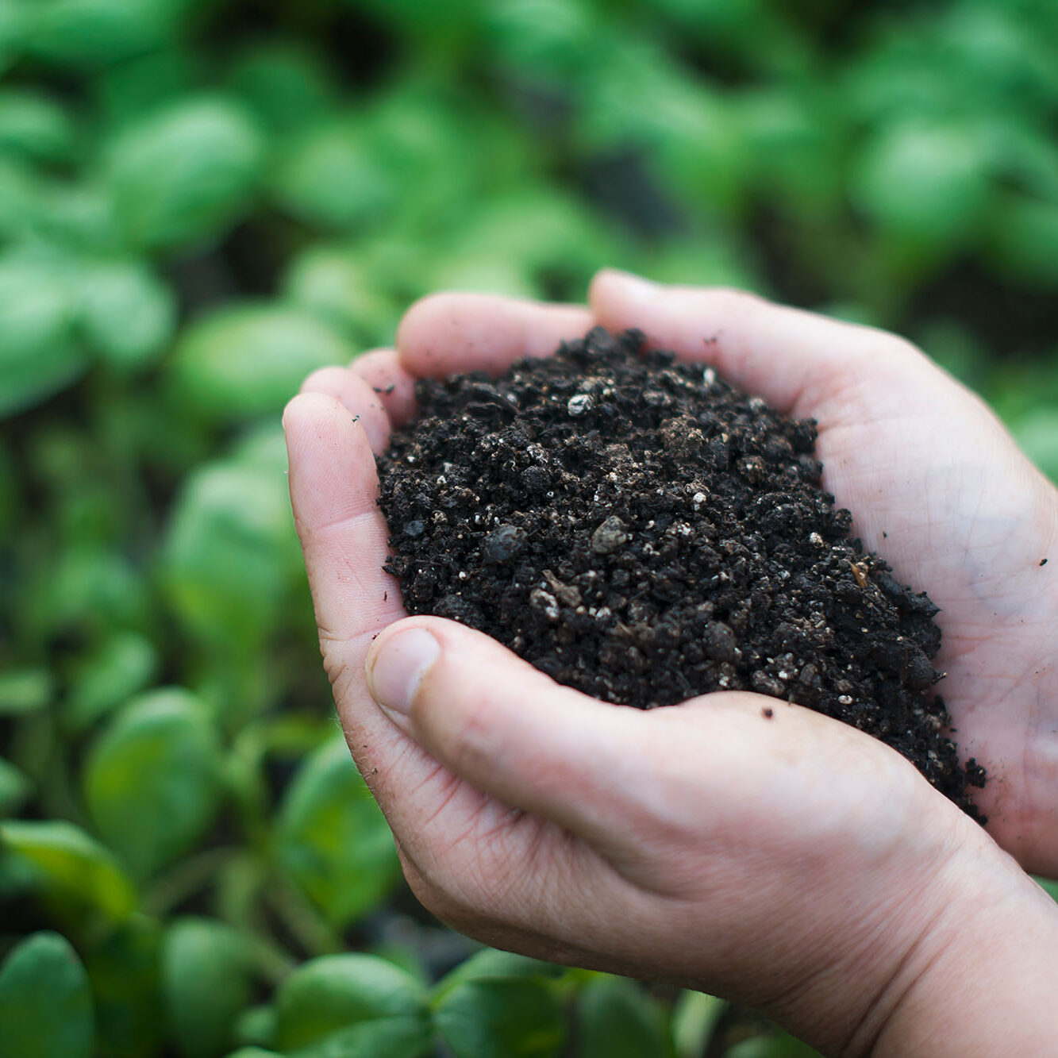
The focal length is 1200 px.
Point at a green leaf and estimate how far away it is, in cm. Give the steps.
Position in the image: (155, 779)
Edge pixels: (136, 874), (174, 688)
Apparent size = √((174 − 136)² + (874 − 688)²) = 190 px
Real size ≈ 4.5 cm
Distance = focal length × real size ÷ apparent size = 1200 × 4.5 ÷ 190 = 28.4 cm
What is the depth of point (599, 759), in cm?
19.6
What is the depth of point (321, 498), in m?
0.247
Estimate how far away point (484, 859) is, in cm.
21.7
